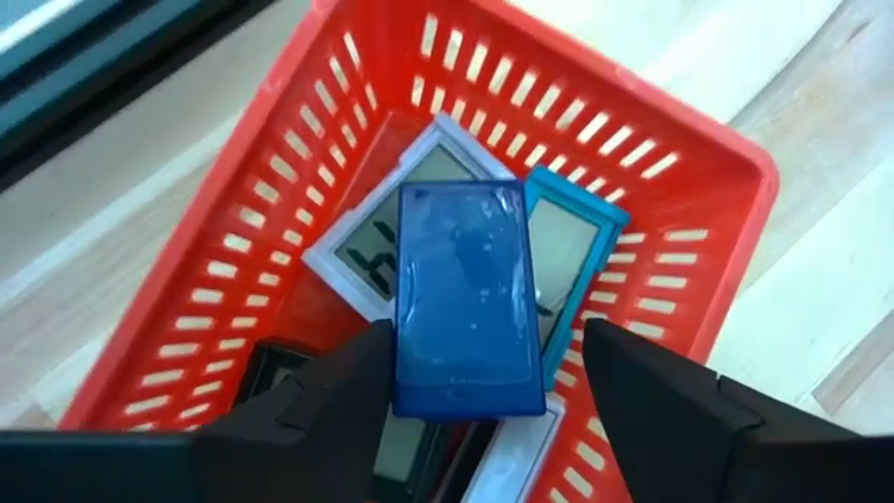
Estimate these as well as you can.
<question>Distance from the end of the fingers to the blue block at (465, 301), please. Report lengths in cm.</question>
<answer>Approximately 1.3 centimeters.</answer>
